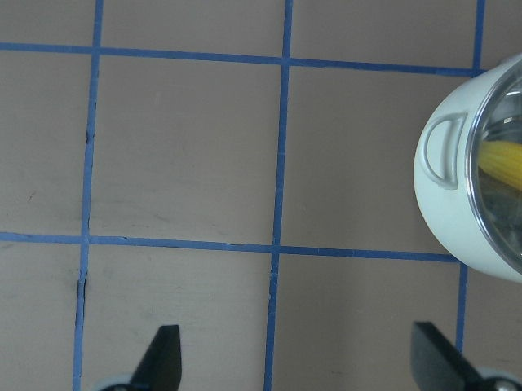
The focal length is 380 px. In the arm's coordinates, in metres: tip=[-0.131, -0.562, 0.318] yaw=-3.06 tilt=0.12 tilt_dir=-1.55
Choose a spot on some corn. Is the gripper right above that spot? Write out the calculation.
Corn: at (499, 156)
Spot straight below the gripper: (271, 246)
Error right in the picture ≈ 0.241 m
Error up in the picture ≈ 0.100 m
Picture right, in the arm's axes = (cos(yaw), sin(yaw)) = (cos(-3.06), sin(-3.06)) = (-0.997, -0.082)
Picture up, in the arm's axes = (-sin(yaw), cos(yaw)) = (0.082, -0.997)
Move = error right · picture right + error up · picture up = 0.241 · (-0.997, -0.082) + 0.100 · (0.082, -0.997) = (-0.232, -0.119) m
Target = tip + move = (-0.131, -0.562) + (-0.232, -0.119) = (-0.363, -0.681) m
Distance to move = √((-0.232)² + (-0.119)²) = 0.261 m
Lined up (within 0.02 m)? 0.261 ≥ 0.02, so no
